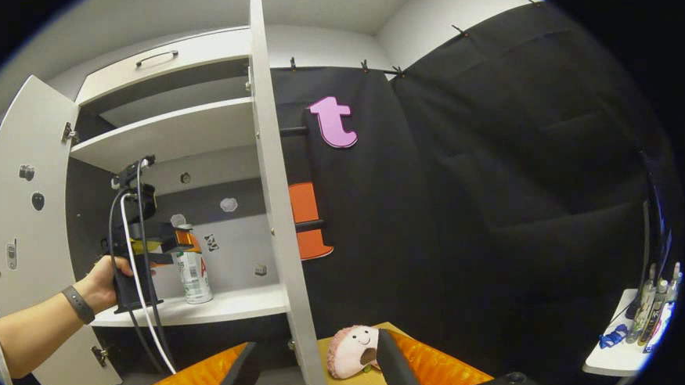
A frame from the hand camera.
Input: By how much does the camera's distance to point <368, 251> exceed its distance to point <345, 383>, in cm? A rough figure will do. Number only.
Output: 43
Input: What distance is there between point <368, 251> and point <356, 104>, in cm? A rough figure will do. Number only.
Output: 75
Input: Need to know the nearer one: point <356, 104> or point <189, 127>.
Output: point <189, 127>
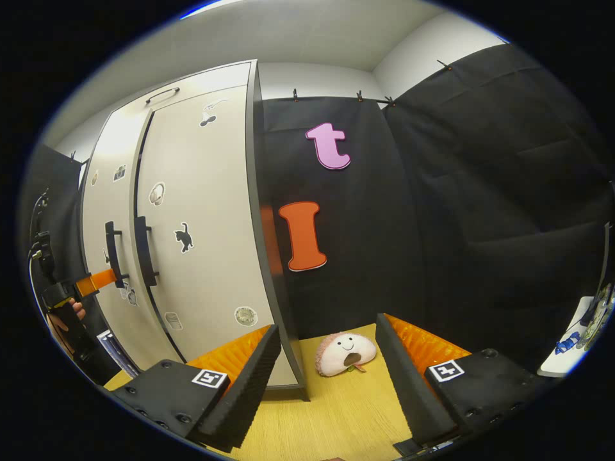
Input: By how much does the camera's distance to point <364, 133> exceed its distance to point <196, 301>, in cm? A rough figure will do. Number only.
Output: 58
Input: What distance is there between point <196, 301> and point <170, 173>, in cm? A rough figure will do. Number only.
Output: 29
Input: Need to know the nearer one: point <309, 230> or point <489, 232>.
Output: point <489, 232>
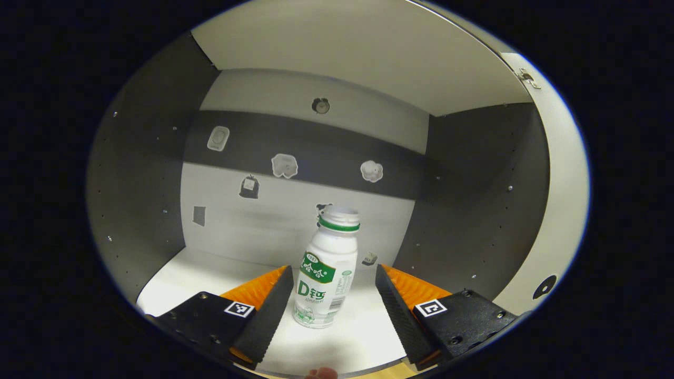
Input: What distance is there between point <392, 120> and point <296, 135>, in cm? A rough figure will do. Number only.
Output: 20
Input: Need to know the nearer one: point <266, 88> or point <392, 120>.
Output: point <266, 88>
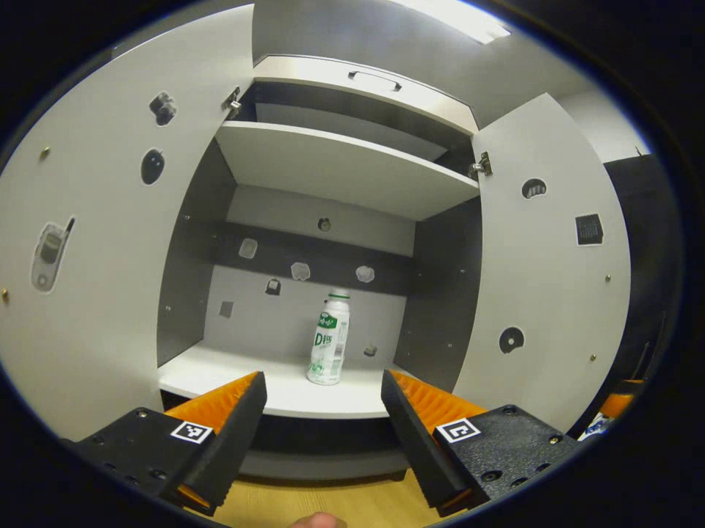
Input: What distance is there between point <502, 284> and point <244, 391>, in cm? A rough figure will do. Number only.
Output: 35
Input: Need to know the nearer one: point <291, 235> or point <479, 345>.
Output: point <479, 345>
